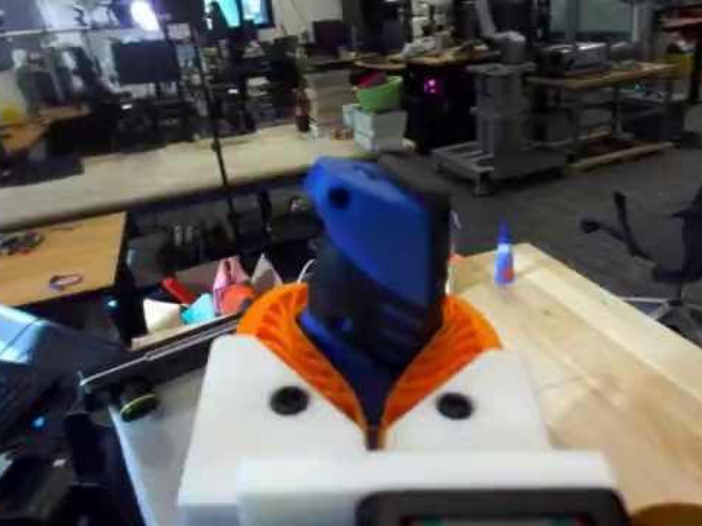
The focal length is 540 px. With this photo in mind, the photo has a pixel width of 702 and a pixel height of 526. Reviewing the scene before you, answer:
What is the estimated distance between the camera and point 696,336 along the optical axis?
1940 mm

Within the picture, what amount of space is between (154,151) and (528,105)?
2788 mm

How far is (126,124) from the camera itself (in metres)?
3.308

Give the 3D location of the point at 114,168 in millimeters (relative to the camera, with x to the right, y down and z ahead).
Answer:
(-961, -385, 2190)

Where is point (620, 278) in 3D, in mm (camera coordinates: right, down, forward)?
(1266, 72, 2490)

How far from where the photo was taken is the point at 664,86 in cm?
434.2

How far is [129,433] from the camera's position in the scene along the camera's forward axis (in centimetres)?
29.5

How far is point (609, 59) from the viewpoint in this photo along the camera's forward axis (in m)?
4.160

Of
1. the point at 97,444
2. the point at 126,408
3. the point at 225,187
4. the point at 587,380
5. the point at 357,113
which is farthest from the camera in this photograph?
the point at 357,113

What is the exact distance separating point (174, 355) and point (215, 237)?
262.8 centimetres

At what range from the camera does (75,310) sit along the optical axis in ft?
4.084

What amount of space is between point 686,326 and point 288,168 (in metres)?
1.613

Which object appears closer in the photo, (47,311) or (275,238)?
(47,311)

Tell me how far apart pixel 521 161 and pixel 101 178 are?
2.870 metres

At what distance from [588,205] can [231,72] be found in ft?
8.406

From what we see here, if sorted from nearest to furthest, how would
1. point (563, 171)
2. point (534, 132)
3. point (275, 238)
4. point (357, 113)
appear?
point (357, 113)
point (275, 238)
point (563, 171)
point (534, 132)

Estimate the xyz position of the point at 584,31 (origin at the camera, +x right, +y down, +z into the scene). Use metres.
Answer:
(1.943, -1.935, 4.394)

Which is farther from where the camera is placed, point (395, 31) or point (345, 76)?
point (395, 31)

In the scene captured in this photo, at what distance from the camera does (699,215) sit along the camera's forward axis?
59.19 inches

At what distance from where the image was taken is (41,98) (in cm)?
380.8

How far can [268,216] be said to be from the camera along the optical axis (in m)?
2.887

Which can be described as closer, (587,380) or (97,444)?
(97,444)

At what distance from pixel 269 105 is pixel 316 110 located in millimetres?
1250
